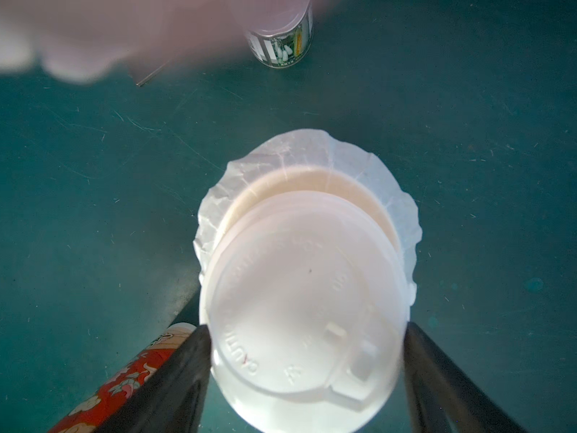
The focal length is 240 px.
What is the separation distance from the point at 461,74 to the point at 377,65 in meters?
0.092

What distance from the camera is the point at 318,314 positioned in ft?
0.288

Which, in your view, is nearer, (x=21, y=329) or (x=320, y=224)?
(x=320, y=224)

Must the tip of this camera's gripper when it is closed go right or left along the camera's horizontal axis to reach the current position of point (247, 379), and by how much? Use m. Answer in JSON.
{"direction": "left", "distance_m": 0.020}

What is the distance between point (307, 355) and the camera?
0.087 metres

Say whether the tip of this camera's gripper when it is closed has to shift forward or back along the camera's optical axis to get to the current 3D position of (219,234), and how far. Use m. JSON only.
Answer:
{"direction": "forward", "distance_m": 0.019}

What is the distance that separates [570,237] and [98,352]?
58.6 cm

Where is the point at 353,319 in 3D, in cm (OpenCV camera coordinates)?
(2.3, 3.4, 8.6)

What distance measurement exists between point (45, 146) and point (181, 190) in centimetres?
18.0

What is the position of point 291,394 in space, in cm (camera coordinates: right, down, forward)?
(0.1, 5.7, 8.6)

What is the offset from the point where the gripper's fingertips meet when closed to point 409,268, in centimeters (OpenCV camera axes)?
(6.8, -1.8, 4.8)

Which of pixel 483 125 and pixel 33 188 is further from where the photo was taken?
pixel 33 188

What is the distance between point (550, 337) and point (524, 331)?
29 mm

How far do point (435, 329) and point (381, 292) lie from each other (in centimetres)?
26.2

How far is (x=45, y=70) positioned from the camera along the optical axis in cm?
30.4

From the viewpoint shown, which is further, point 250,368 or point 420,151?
point 420,151

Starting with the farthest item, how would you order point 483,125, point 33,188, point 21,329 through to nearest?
point 21,329, point 33,188, point 483,125

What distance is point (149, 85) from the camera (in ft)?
0.957

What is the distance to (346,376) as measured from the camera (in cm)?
8.6

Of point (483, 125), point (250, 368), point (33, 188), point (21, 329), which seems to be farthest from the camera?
point (21, 329)

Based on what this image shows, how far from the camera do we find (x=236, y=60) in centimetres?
27.7

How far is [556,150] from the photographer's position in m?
0.249

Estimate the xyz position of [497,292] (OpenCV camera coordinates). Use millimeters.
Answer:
(243, 82, 272)

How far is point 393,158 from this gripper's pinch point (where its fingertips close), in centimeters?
23.4

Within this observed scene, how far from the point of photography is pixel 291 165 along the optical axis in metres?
0.110

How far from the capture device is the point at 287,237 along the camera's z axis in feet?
0.298

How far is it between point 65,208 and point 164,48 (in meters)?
0.222
